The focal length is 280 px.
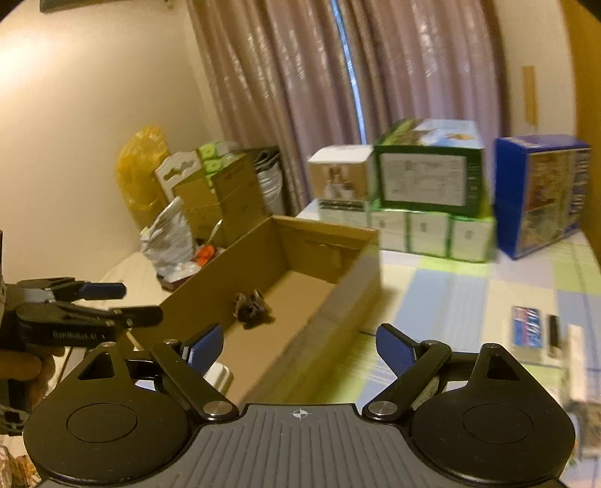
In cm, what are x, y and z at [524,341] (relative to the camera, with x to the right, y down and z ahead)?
(30.9, 11.1, 28.3)

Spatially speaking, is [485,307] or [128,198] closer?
[485,307]

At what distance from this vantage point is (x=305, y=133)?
159.3 cm

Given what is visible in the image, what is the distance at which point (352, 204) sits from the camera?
594mm

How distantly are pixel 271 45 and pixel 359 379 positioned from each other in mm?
1739

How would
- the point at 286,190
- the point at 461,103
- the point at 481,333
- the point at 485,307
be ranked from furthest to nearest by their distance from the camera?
the point at 286,190, the point at 461,103, the point at 485,307, the point at 481,333

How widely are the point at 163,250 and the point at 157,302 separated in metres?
0.236

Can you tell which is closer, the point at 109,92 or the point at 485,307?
the point at 485,307

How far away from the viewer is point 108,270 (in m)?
1.444

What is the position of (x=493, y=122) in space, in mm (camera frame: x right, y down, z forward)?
(973, -690, 1041)

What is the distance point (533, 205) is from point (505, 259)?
0.421 feet

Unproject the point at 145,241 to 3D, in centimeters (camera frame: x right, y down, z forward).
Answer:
(-66.8, -8.1, 109.0)

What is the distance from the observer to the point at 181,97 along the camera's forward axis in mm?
1608

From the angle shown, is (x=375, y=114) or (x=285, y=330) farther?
(x=375, y=114)

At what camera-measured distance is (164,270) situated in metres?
1.148

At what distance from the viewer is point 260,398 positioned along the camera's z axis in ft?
0.806

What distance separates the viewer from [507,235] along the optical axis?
44.9 cm

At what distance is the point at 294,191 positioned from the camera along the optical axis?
1810 millimetres

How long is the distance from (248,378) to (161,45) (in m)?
2.080

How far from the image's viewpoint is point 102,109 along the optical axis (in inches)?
45.83

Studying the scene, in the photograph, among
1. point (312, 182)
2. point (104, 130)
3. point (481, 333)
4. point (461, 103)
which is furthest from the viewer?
point (104, 130)

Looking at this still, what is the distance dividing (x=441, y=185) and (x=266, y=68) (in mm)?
1472

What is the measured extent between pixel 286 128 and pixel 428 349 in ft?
5.623
